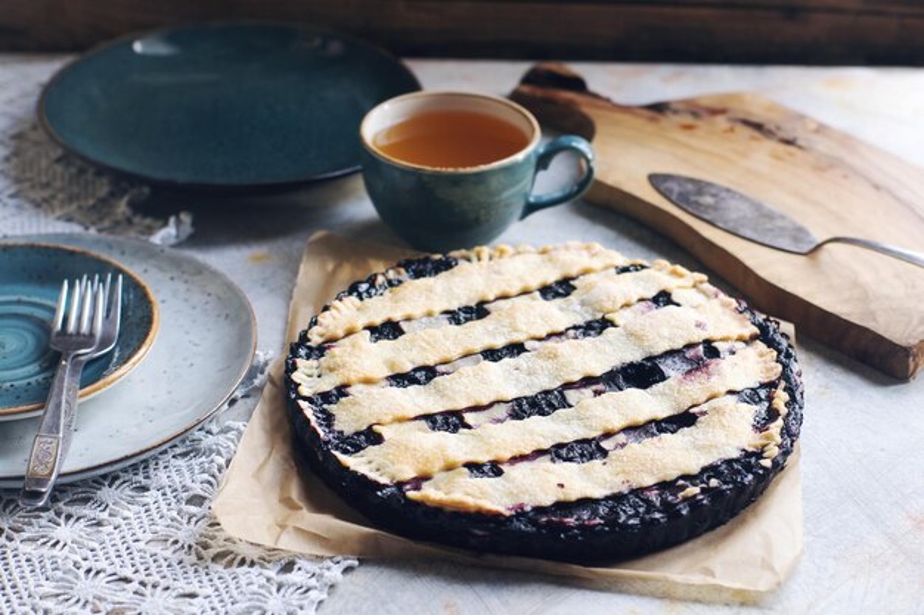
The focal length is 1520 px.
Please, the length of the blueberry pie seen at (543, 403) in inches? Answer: around 9.9 inches
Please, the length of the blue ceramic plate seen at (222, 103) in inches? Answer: around 10.2 inches
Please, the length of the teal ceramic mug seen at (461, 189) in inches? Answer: around 5.2 inches
